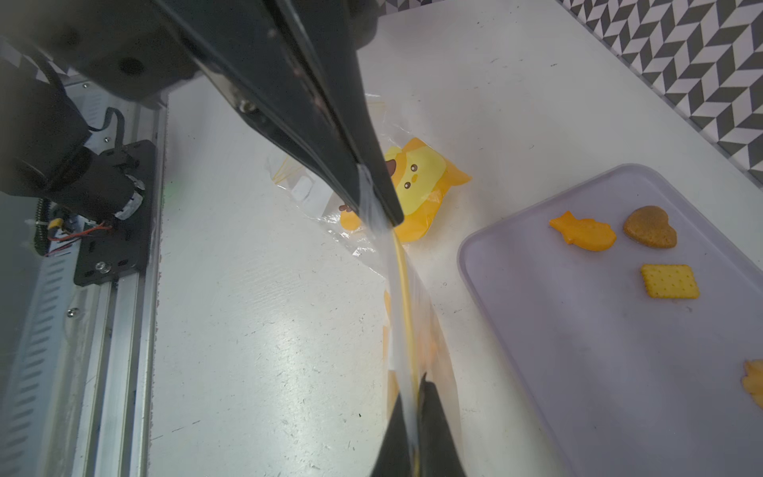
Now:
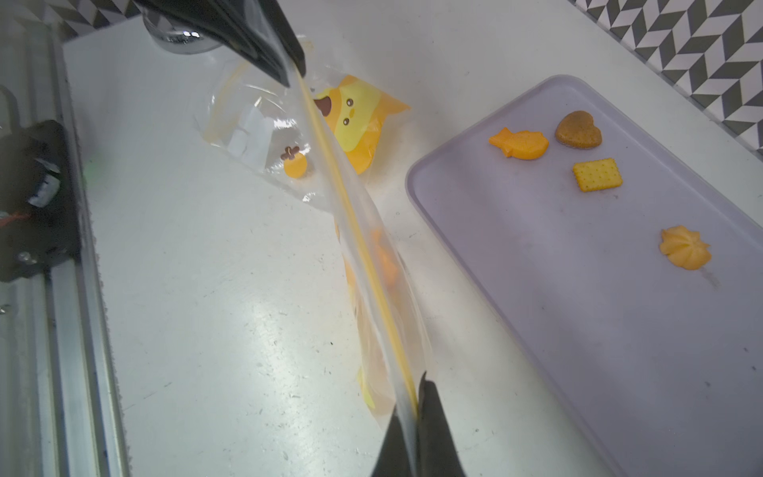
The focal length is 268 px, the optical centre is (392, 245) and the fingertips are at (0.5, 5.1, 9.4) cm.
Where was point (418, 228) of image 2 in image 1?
[464, 304]
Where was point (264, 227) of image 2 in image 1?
[312, 274]
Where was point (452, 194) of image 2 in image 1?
[504, 275]
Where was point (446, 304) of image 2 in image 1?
[486, 398]
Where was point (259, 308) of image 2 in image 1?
[294, 359]
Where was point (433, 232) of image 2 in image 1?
[480, 312]
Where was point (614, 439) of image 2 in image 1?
out of view
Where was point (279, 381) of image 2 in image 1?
[301, 445]
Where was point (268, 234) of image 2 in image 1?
[315, 282]
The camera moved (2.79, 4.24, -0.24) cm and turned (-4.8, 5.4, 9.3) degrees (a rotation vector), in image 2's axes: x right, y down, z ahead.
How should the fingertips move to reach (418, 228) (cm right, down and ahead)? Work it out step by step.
Match in image 1: (464, 304)
Lens distortion: small, but non-square pixels can throw off triangulation
Estimated depth ≈ 29.8 cm
Right of the camera = (x - centre x) · depth / focal length = (418 - 392) · 29.8 / 268 = 2.9 cm
Down from the camera = (y - centre y) · depth / focal length = (228 - 245) · 29.8 / 268 = -1.9 cm
From the fingertips = (right, down, depth) - fingertips = (2.9, -1.9, 29.8) - (0.5, 5.1, 9.4) = (2.4, -7.0, 20.4) cm
Between the fingers? no
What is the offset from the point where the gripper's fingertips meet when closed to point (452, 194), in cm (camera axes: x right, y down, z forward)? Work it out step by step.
Match in image 1: (504, 275)
Lens distortion: small, but non-square pixels can throw off triangulation
Estimated depth ≈ 31.3 cm
Right of the camera ≈ 7.0 cm
Down from the camera ≈ -5.5 cm
From the fingertips = (right, down, depth) - fingertips = (7.0, -5.5, 31.3) - (0.5, 5.1, 9.4) = (6.5, -10.6, 21.9) cm
Between the fingers? no
